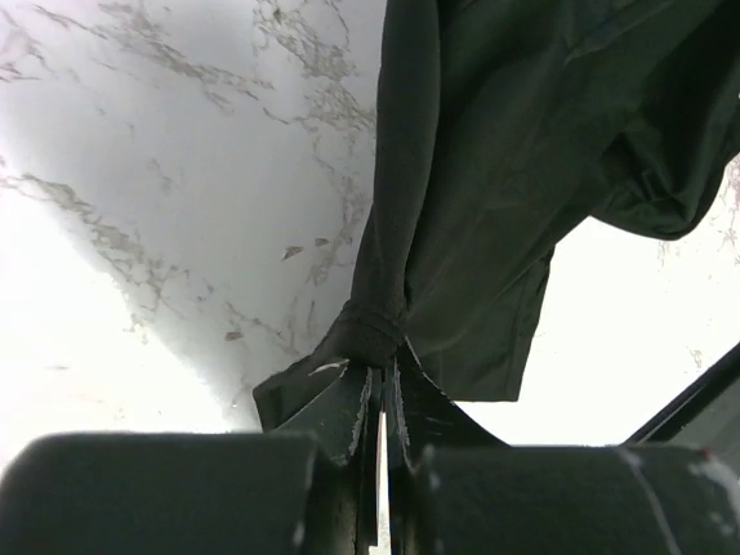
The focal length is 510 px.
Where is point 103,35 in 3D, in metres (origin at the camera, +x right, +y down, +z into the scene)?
(-0.138, -0.126, 0.266)

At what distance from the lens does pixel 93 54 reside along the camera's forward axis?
266 mm

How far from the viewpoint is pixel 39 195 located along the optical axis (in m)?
0.266

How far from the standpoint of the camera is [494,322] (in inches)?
15.08

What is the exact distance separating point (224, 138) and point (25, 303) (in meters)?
0.138

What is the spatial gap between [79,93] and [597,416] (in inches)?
17.99

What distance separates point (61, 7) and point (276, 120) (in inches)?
4.62

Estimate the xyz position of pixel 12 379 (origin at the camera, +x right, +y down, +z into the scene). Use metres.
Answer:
(-0.190, 0.054, 0.272)

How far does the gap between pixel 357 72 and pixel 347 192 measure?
7.5 centimetres

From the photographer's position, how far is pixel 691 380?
1.613 ft

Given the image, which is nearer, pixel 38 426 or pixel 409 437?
pixel 409 437

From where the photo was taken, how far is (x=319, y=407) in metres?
0.092

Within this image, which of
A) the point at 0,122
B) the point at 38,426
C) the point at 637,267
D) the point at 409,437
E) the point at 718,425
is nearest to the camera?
the point at 409,437

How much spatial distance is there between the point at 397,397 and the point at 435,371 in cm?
27.6

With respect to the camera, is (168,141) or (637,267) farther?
(637,267)

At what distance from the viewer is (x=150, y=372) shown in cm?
29.8

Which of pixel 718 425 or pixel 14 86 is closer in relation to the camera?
pixel 14 86

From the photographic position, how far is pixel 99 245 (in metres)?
0.279

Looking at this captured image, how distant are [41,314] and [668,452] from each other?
0.310 meters

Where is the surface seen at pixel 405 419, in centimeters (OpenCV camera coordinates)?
(0.6, 2.4, 8.6)

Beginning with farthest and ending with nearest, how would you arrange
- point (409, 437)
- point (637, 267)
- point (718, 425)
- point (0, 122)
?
point (718, 425), point (637, 267), point (0, 122), point (409, 437)

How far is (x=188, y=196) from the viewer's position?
0.293 meters

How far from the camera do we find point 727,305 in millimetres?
497
